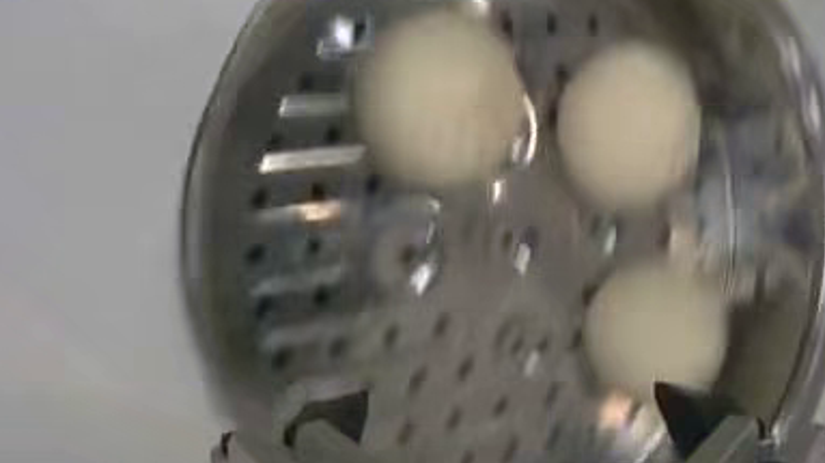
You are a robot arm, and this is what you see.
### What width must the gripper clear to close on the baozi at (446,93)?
That'd be about 71 mm.

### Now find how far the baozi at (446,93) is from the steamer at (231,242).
About 109 mm, straight-line.

